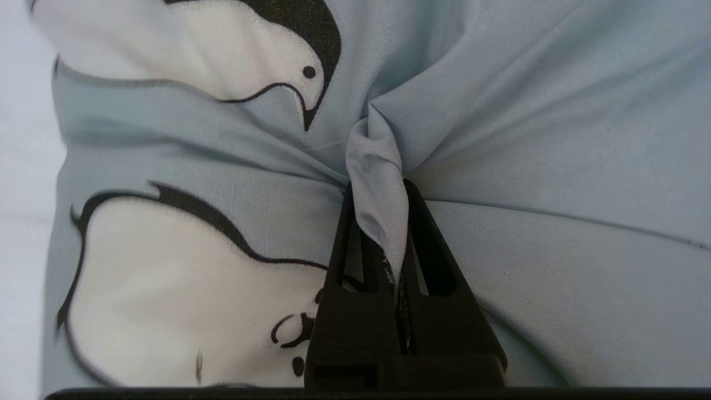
From where this photo was taken, how far away is the point at 49,194?
~22.9cm.
From the point at 30,69, how far is the point at 49,194?
~8.0cm.
What is the depth value of the point at 24,299?
~23.6cm.
Give me the depth of the point at 30,69.
~22.7cm.
